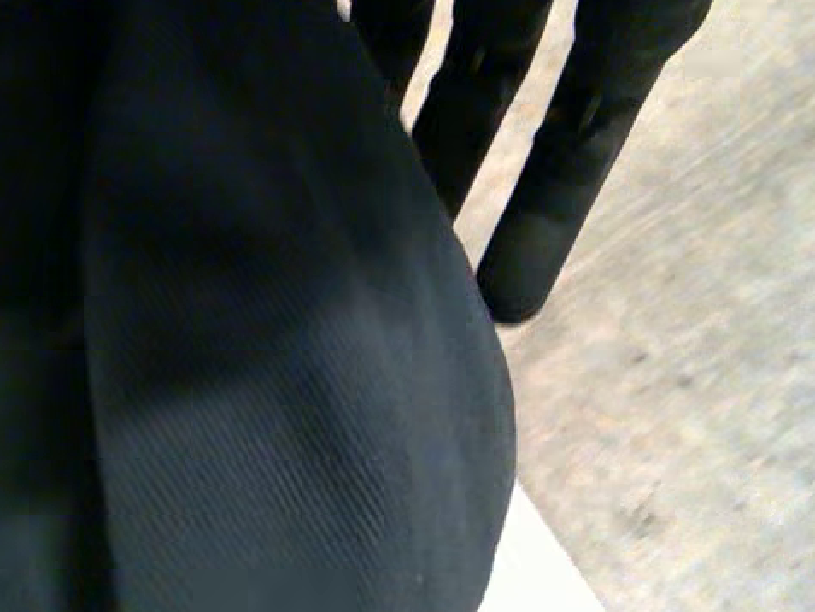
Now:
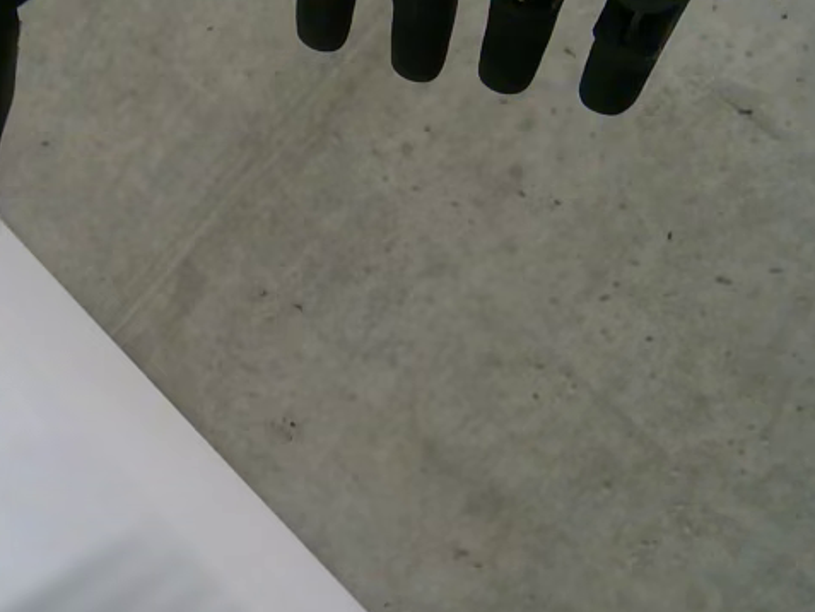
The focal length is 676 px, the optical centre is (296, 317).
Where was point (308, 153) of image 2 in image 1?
[734, 205]
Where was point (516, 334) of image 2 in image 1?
out of view
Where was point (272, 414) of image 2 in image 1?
[624, 500]
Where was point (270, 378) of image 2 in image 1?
[631, 458]
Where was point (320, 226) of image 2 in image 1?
[734, 294]
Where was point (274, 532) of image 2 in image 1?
out of view
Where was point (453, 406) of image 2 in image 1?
out of view
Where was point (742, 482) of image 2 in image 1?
out of view
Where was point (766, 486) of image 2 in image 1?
out of view
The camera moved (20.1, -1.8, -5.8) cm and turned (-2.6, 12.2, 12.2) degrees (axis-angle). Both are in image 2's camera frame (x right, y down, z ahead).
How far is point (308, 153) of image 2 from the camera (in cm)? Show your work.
In image 1: (734, 205)
Lens distortion: small
With the camera's turn undone = (734, 205) rotated by (2.6, -12.2, -12.2) degrees = (524, 118)
Parallax in x = 524 - 308 = 216 px
Pixels from centre = 524 - 296 = 228 px
Depth = (focal length · move right - pixels from centre · move ahead) / parallax = (676 · 20.1 - 228 · (-5.8)) / 216 = (13587.6 - (-1322.4)) / 216 = 14910 / 216 = 69.0 cm
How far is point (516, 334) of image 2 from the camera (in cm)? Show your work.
In image 1: out of view, so can't triangulate
Depth by eye ≈ 62.1 cm
